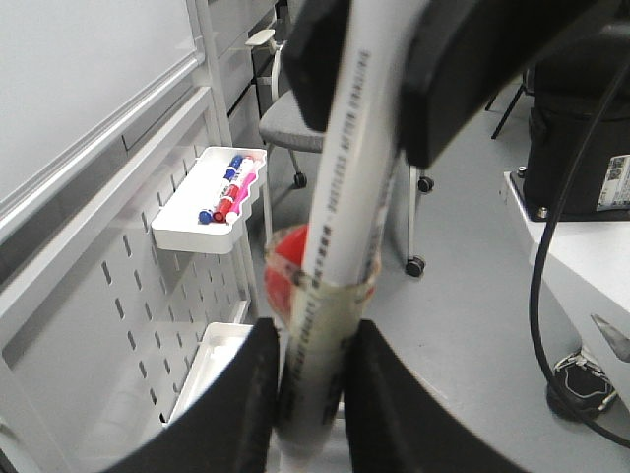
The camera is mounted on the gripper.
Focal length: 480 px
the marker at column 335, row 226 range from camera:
92 millimeters
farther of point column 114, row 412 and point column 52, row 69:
point column 114, row 412
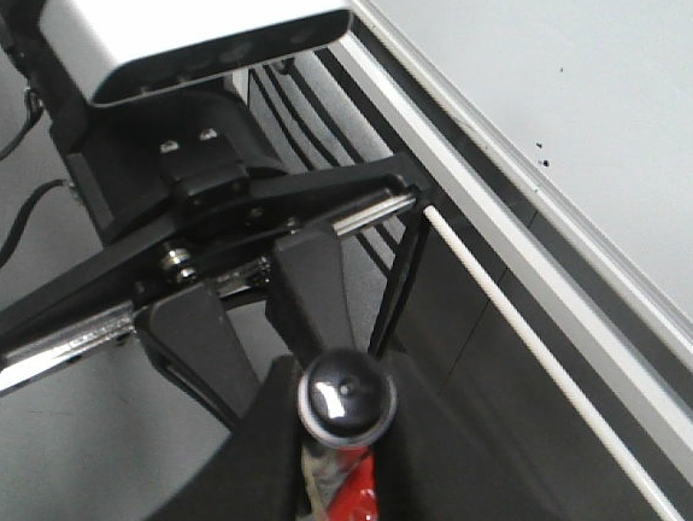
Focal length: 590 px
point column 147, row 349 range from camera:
175 millimeters
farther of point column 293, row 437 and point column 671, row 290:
point column 671, row 290
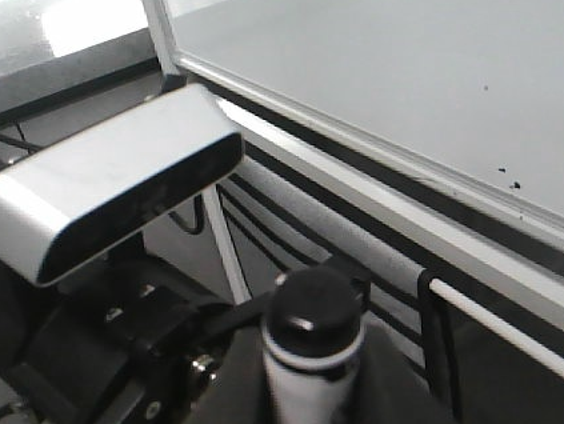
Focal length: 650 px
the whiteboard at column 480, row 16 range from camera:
320 millimeters
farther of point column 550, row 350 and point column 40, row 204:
point column 550, row 350
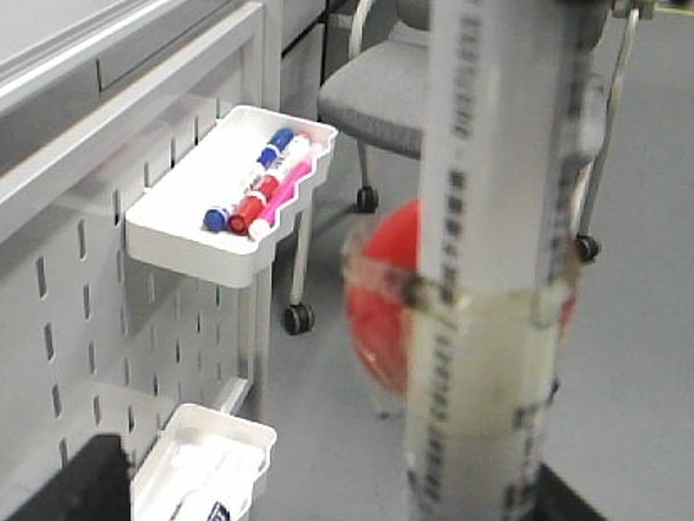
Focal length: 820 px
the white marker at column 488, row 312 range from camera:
76 millimeters
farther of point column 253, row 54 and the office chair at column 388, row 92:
the office chair at column 388, row 92
